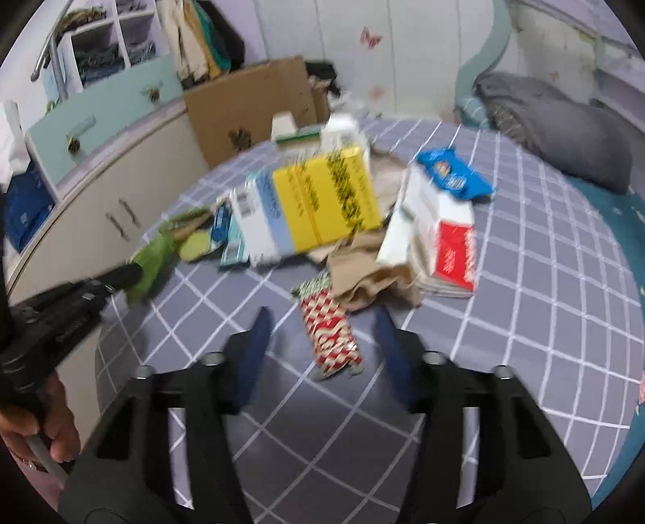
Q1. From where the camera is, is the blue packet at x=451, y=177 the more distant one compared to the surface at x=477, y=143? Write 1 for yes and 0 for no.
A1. 0

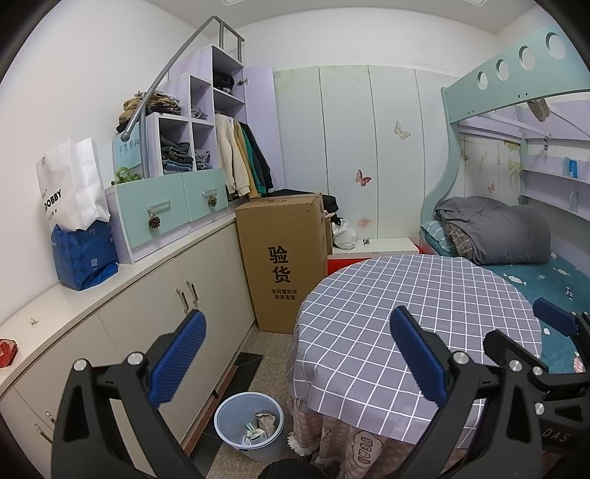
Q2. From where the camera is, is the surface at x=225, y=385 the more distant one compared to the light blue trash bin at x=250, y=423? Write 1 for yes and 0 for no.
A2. 1

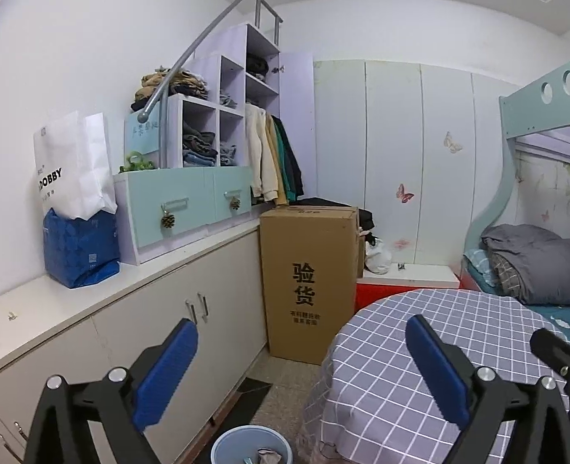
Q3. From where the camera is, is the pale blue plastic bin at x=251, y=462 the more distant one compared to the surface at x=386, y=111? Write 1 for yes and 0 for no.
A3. 0

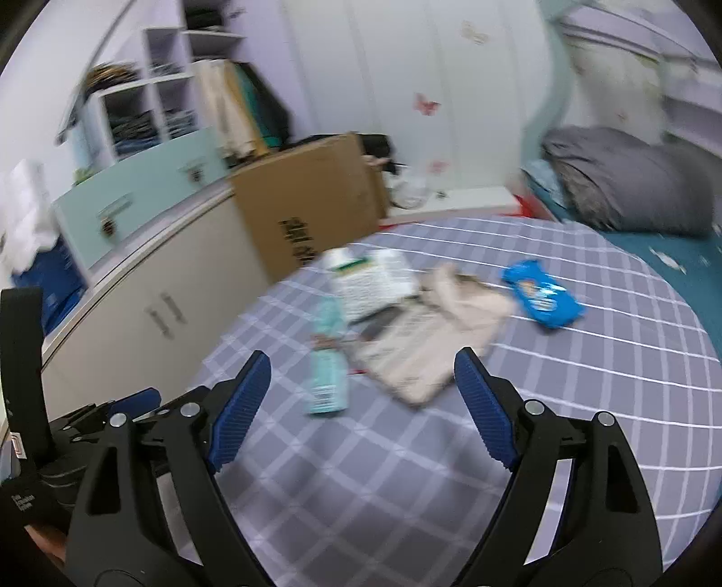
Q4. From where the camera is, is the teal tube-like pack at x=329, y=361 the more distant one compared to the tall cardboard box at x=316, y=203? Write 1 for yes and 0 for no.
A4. 0

